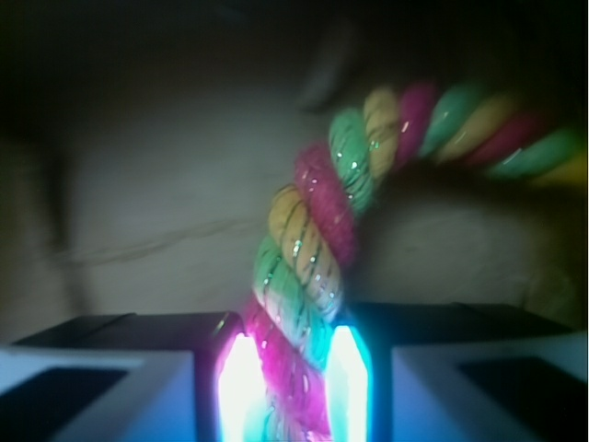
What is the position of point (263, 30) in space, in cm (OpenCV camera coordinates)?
(-0.6, -6.9, 10.6)

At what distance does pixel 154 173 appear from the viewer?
10.8 cm

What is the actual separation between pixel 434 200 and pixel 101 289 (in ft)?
0.397

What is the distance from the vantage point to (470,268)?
3.93 inches

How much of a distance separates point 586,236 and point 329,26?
115 mm

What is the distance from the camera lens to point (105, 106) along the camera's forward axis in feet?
0.360

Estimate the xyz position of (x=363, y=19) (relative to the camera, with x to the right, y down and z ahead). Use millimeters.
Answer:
(29, -72, 103)

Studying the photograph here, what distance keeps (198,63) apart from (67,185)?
0.066 meters

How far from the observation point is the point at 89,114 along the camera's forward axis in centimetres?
11.0

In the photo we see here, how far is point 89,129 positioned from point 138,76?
0.027 metres

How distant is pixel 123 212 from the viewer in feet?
0.355

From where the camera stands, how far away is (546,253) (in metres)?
0.098

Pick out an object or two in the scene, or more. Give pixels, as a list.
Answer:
- multicolored rope (317, 239)

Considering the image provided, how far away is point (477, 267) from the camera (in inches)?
3.92

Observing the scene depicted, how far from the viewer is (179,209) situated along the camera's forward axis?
107 mm
